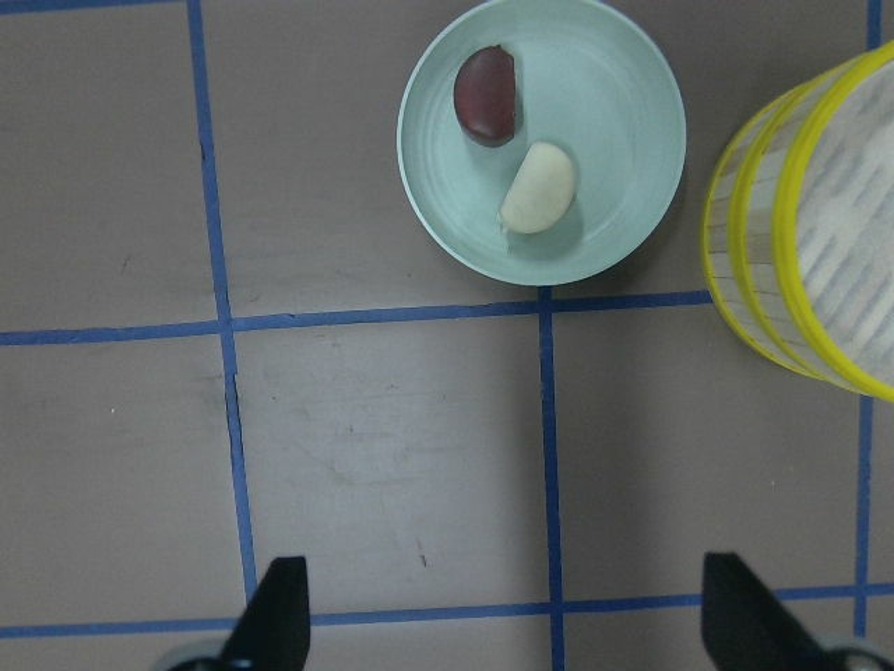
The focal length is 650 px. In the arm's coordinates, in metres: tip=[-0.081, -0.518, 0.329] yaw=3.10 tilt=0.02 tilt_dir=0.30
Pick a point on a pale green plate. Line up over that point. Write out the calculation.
Pale green plate: at (594, 83)
Where the gripper would land: (475, 364)
Gap right in the image ~ 0.086 m
Gap up in the image ~ 0.203 m
Image right, in the arm's axes = (cos(yaw), sin(yaw)) = (cos(3.10), sin(3.10)) = (-0.999, 0.042)
Image up, in the arm's axes = (-sin(yaw), cos(yaw)) = (-0.042, -0.999)
Move = gap right * image right + gap up * image up = 0.086 * (-0.999, 0.042) + 0.203 * (-0.042, -0.999) = (-0.094, -0.199) m
New position = tip + move = (-0.081, -0.518) + (-0.094, -0.199) = (-0.175, -0.717) m
Distance to move = sqrt((-0.094)**2 + (-0.199)**2) = 0.220 m
Lined up before moving (within 0.02 m)? 0.220 >= 0.02, so no
